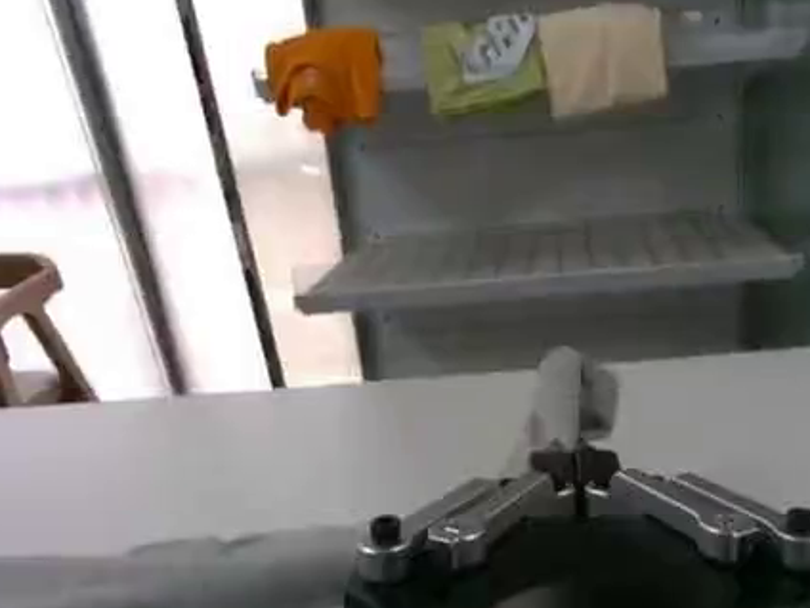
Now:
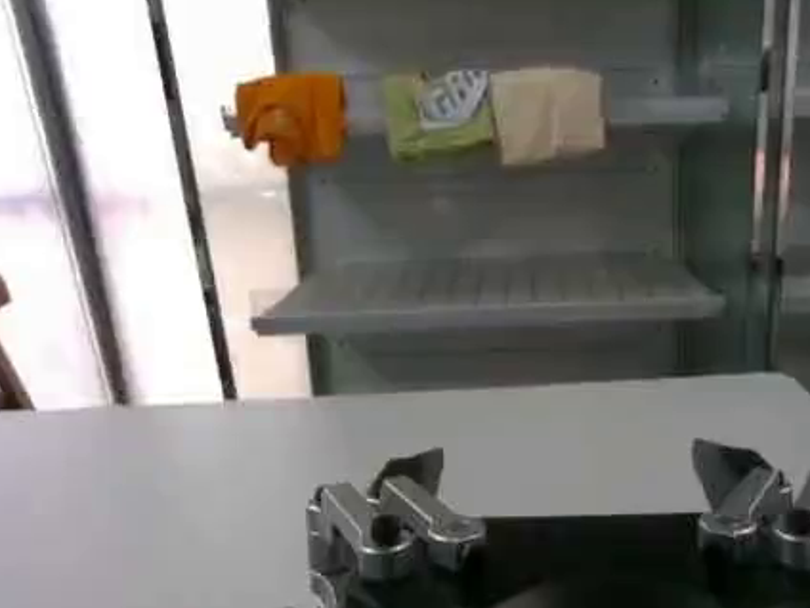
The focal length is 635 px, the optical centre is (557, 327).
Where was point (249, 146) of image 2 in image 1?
[282, 112]
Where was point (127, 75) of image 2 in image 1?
[160, 49]
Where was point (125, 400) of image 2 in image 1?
[179, 382]
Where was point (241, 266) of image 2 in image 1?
[283, 242]
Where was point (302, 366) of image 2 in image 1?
[350, 345]
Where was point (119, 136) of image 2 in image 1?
[157, 114]
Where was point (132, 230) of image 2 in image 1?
[177, 211]
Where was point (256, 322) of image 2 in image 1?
[300, 300]
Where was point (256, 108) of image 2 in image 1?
[288, 69]
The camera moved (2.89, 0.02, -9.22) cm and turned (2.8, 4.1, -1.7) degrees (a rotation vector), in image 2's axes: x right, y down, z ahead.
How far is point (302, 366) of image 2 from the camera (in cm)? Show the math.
Same point in image 1: (350, 345)
Lens distortion: small
Corrected for the turn = (350, 345) rotated by (-2.8, -4.1, 1.7) degrees = (297, 370)
Shift in x = 297 − 302 = -5 px, too small to triangulate
Estimated depth ≈ 183.9 cm
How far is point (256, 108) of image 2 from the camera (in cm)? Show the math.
Same point in image 1: (288, 69)
Lens distortion: small
Corrected for the turn = (288, 69) rotated by (-2.8, -4.1, 1.7) degrees = (246, 88)
Shift in y = 88 − 108 = -20 px
Pixels from centre = 88 − 327 = -239 px
Depth = (focal length × move down − pixels from centre × move ahead) ÷ shift = (635 × 0.02 − (-239) × (-9.22)) ÷ (-20) = (12.7 − 2203.58) ÷ (-20) = -2190.88 ÷ (-20) = 109.5 cm
